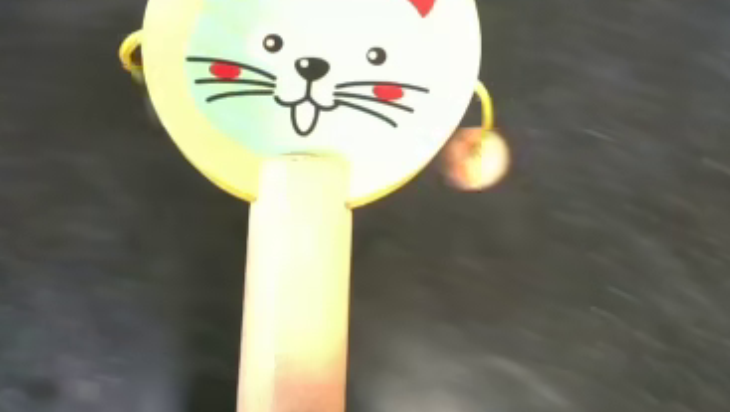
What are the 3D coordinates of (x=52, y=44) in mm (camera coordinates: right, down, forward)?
(-101, -52, 203)

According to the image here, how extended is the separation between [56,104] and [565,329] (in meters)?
0.175

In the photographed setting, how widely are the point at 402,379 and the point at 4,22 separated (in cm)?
17.0

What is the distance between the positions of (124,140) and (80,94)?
2.1cm

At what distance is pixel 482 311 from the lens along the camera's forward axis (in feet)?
0.672

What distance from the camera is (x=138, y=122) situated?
202 mm

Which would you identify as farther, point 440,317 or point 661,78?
point 661,78

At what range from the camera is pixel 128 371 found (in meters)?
0.187

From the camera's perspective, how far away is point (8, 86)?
198 millimetres

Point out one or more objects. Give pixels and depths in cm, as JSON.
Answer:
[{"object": "round pale-yellow cat-face drum toy", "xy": [311, 44], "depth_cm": 9.5}]

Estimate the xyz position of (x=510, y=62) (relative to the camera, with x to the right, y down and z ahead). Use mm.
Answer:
(46, -46, 222)

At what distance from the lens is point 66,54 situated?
20.3 cm

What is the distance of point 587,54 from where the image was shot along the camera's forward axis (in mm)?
226

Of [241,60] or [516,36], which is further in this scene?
[516,36]

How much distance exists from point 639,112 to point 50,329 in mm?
199

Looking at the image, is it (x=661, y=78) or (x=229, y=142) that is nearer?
(x=229, y=142)

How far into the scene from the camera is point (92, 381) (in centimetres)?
18.5

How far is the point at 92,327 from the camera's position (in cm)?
18.8
